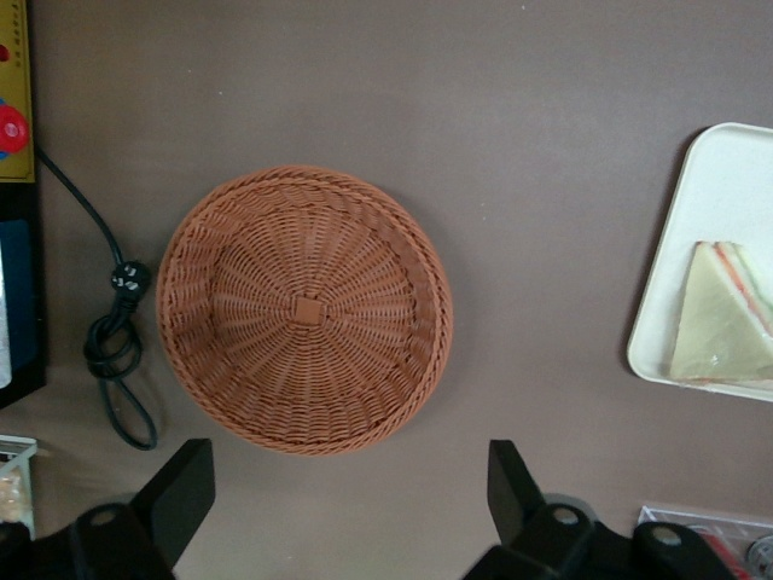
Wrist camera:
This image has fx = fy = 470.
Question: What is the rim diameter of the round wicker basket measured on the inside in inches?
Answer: 11 inches

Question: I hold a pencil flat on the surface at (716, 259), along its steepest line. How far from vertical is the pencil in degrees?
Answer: 87°

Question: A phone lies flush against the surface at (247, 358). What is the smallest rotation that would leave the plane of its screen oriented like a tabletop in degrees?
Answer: 3°

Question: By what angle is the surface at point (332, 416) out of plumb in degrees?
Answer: 33°

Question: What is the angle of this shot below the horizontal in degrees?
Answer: 77°

